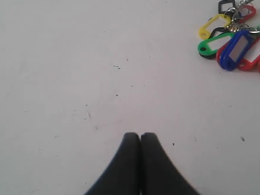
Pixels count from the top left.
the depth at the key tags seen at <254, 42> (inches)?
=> 12.3 inches or so.
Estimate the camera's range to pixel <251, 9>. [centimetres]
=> Somewhere near 37.1 centimetres.
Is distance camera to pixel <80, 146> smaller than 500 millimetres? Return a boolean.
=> true
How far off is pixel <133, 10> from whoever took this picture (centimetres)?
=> Roughly 39.4 centimetres.
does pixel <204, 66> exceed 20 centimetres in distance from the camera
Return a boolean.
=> true
